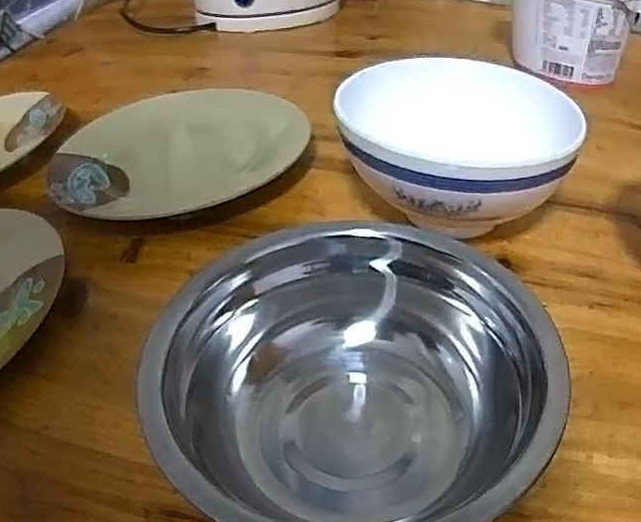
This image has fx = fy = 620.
Input: Point column 615, row 154 — depth? A rough figure will do.
Output: Depth: 36 cm.
Input: Point column 32, row 108 closer than 20 cm to the lens? (yes/no)
Output: No.
Input: How far off is point column 29, row 345 from whoever took this picture? A rough figure will do.
Output: Around 24 cm.
Input: Out of point column 606, row 34 and point column 482, row 302, which one is the farther away?
Output: Point column 606, row 34 sits farther back.
Input: What's the range from the camera to point column 59, row 225? A rough figure will do.
Output: 31 cm from the camera.
Input: What's the depth to point column 301, row 452? A rough figure will do.
Output: Approximately 20 cm.
